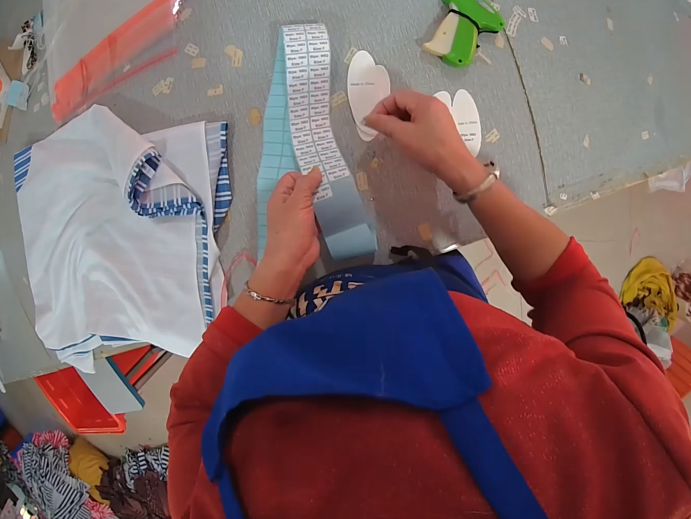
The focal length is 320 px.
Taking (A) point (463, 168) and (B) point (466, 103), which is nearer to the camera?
(A) point (463, 168)

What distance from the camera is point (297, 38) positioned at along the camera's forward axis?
0.305 metres

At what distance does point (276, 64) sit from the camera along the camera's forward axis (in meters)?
0.357

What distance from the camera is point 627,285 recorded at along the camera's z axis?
4.089ft

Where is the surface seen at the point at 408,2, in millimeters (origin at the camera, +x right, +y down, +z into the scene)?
(75, -350, 321)

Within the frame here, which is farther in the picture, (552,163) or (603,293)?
(552,163)

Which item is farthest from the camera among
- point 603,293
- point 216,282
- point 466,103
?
point 216,282

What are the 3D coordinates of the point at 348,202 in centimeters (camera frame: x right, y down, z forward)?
(0.3, -6.7, 37.3)

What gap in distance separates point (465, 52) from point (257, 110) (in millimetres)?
285

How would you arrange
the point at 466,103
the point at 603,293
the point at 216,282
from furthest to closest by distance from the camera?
the point at 216,282 > the point at 466,103 > the point at 603,293

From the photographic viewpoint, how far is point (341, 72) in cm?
36.2

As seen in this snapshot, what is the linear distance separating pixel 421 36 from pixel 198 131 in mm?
323

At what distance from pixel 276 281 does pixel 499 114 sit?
1.193 ft

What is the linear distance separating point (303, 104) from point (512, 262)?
0.311 m

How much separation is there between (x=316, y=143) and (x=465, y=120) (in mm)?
202

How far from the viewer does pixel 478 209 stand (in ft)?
0.998

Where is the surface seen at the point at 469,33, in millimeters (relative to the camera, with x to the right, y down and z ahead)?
(154, -296, 315)

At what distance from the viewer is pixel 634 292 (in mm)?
1259

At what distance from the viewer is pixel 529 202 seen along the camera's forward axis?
0.416 metres

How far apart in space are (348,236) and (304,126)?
0.151 metres

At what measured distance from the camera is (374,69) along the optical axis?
356mm

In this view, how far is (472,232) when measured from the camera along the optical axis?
43.4 centimetres

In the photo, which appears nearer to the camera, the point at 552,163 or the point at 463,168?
the point at 463,168
